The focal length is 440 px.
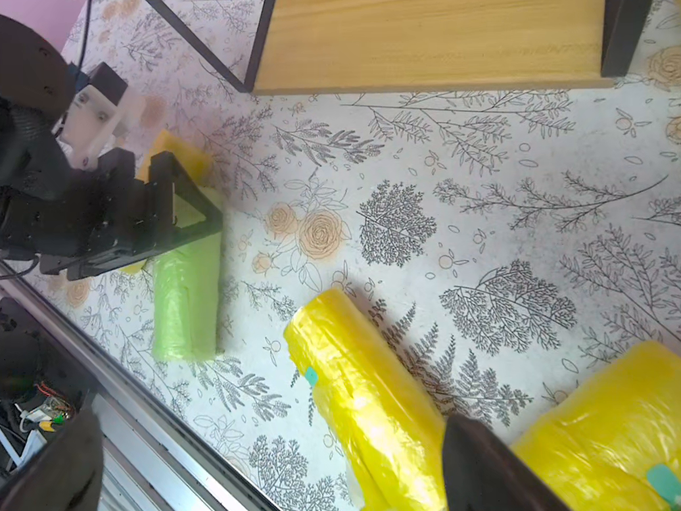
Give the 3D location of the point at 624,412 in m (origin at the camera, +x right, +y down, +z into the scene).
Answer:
(0.131, 0.067, 0.246)

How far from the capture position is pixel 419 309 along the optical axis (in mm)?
332

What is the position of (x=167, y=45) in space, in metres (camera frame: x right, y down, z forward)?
(-0.209, -0.237, 0.486)

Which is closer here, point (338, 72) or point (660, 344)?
point (660, 344)

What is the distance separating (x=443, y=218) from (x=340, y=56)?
166 millimetres

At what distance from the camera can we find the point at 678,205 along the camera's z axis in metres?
0.295

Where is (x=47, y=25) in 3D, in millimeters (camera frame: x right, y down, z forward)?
(-455, -333, 590)

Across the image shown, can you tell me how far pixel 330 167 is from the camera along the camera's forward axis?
37.9cm

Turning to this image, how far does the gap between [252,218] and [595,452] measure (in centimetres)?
27.5

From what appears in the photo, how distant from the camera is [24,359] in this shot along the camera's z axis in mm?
410

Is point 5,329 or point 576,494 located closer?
point 576,494

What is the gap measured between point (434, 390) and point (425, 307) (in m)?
0.051

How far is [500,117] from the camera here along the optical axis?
0.340 metres

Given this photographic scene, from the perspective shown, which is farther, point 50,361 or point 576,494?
point 50,361

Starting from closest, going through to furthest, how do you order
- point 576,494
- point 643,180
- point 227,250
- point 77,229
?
point 576,494
point 77,229
point 643,180
point 227,250

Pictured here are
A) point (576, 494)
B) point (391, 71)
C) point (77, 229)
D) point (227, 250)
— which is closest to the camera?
point (576, 494)

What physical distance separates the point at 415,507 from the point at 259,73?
1.142 feet

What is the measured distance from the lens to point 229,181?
1.357 feet

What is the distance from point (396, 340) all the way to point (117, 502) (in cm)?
27.6

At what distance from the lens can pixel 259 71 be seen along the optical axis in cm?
41.5

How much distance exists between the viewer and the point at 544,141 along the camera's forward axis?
327mm

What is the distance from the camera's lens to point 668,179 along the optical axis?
0.981 ft

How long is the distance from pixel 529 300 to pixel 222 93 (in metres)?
0.331
